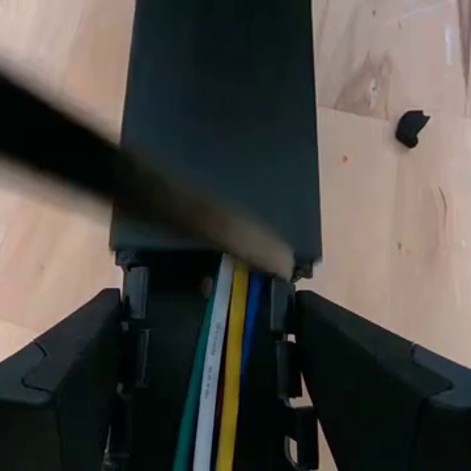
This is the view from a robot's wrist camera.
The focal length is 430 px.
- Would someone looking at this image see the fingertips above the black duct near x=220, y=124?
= no
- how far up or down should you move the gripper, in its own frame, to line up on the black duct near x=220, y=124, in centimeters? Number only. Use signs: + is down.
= -4.6
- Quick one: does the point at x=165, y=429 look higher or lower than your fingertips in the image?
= lower
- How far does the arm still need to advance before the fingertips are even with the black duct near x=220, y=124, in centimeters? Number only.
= 1.3
